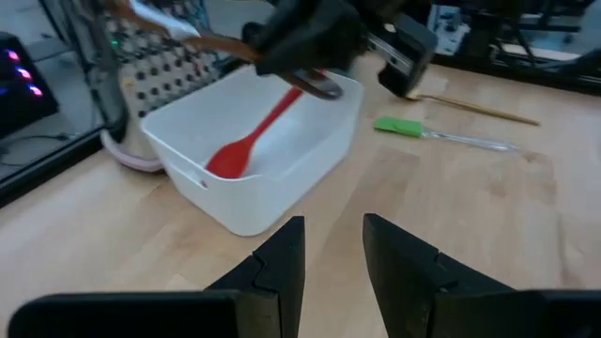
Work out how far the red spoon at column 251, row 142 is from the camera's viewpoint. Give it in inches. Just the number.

12.8

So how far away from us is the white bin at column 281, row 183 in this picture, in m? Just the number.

0.259

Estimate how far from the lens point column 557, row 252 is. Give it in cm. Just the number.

26.5

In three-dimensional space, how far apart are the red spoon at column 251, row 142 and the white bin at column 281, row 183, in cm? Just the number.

8.5

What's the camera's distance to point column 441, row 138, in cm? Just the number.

39.0

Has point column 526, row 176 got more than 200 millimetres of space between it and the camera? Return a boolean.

true

